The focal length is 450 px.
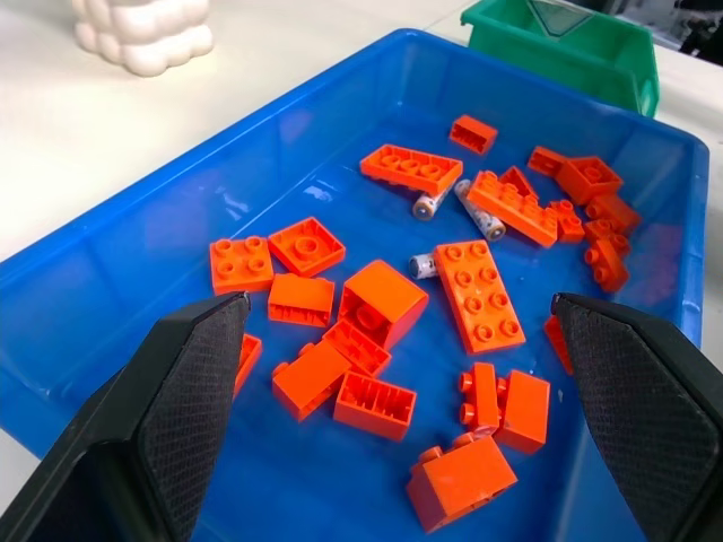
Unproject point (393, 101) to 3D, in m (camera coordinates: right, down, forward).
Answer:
(0.027, -0.142, 0.364)

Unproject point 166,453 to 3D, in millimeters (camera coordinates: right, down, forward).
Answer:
(-28, 26, 63)

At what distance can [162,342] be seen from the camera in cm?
7.1

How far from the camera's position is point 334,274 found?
244 millimetres

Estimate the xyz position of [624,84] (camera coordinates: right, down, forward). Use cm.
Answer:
(19.5, -14.1, 32.4)

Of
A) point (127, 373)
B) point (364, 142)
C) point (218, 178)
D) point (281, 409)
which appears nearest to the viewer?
point (127, 373)

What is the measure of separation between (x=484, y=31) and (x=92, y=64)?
1.045 ft

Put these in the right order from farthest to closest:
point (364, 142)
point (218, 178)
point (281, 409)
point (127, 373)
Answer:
1. point (364, 142)
2. point (218, 178)
3. point (281, 409)
4. point (127, 373)

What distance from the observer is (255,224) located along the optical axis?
0.849 feet

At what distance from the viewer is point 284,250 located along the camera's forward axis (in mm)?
233

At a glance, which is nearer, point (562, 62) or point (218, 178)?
point (218, 178)

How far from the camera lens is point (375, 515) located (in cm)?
16.9

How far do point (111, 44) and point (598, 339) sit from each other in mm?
413

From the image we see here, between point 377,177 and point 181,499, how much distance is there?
0.251 metres

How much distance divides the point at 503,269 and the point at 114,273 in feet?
0.673

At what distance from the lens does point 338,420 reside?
0.624ft

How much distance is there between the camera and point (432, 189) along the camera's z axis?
0.903 ft

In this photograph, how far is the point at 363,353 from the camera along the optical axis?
200 millimetres

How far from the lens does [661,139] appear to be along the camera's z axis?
30.2cm

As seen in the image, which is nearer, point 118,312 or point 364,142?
point 118,312

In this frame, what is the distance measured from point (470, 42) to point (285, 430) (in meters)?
0.331

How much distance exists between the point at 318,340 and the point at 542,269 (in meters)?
0.147

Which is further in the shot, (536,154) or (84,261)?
(536,154)
